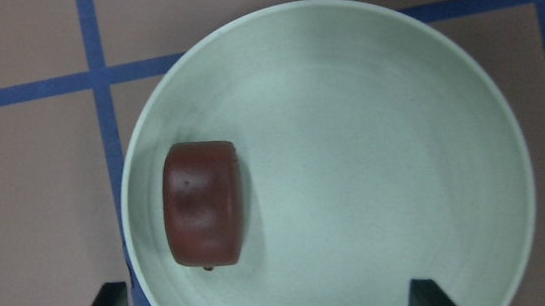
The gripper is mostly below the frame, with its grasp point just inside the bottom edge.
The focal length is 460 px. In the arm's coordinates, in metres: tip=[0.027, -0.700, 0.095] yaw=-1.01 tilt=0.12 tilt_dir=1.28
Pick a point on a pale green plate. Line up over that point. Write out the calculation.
Pale green plate: at (382, 152)
Spot straight below the gripper: (265, 230)
Error right in the picture ~ 0.062 m
Error up in the picture ~ 0.042 m
Picture right, in the arm's axes = (cos(yaw), sin(yaw)) = (cos(-1.01), sin(-1.01)) = (0.532, -0.847)
Picture up, in the arm's axes = (-sin(yaw), cos(yaw)) = (0.847, 0.532)
Move = error right * picture right + error up * picture up = 0.062 * (0.532, -0.847) + 0.042 * (0.847, 0.532) = (0.069, -0.030) m
New position = tip + move = (0.027, -0.700) + (0.069, -0.030) = (0.096, -0.730) m
Distance to move = sqrt(0.069**2 + (-0.030)**2) = 0.075 m
Lined up to begin with (within 0.02 m)? 0.075 >= 0.02, so no
